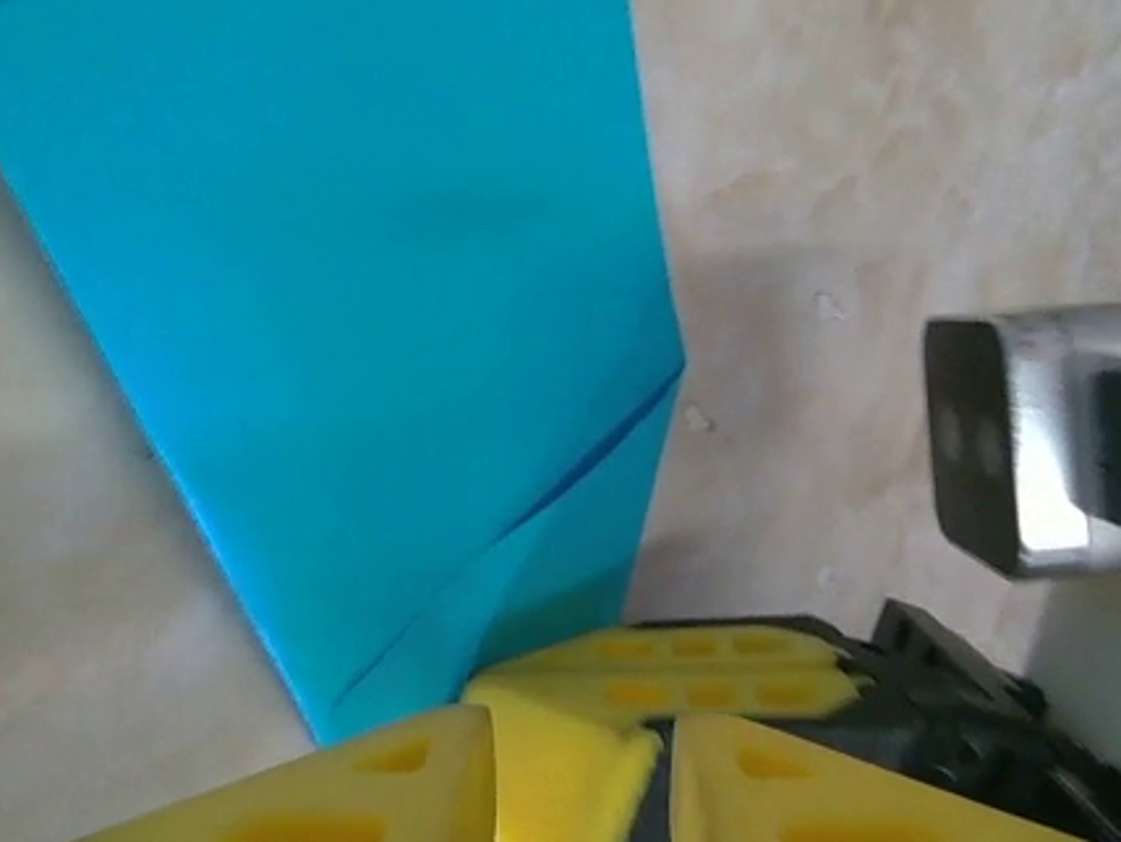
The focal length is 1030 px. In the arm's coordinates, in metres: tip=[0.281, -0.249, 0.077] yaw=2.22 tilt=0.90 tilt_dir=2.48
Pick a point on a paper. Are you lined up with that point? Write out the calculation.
Paper: at (317, 134)
Going straight down, the gripper lands at: (226, 577)
Offset right in the image ~ 0.015 m
Offset up in the image ~ 0.055 m
Image right, in the arm's axes = (cos(yaw), sin(yaw)) = (cos(2.22), sin(2.22)) = (-0.605, 0.797)
Image up, in the arm's axes = (-sin(yaw), cos(yaw)) = (-0.797, -0.605)
Move = offset right * image right + offset up * image up = 0.015 * (-0.605, 0.797) + 0.055 * (-0.797, -0.605) = (-0.053, -0.021) m
Target = tip + move = (0.281, -0.249) + (-0.053, -0.021) = (0.228, -0.270) m
Length of the move = sqrt((-0.053)**2 + (-0.021)**2) = 0.057 m
Lined up (within 0.02 m)? 0.057 >= 0.02, so no
